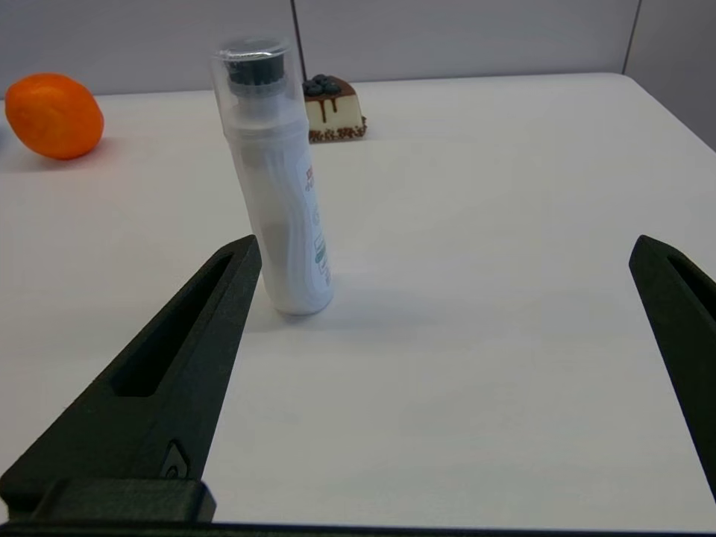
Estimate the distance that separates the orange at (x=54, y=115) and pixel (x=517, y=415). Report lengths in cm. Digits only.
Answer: 48.4
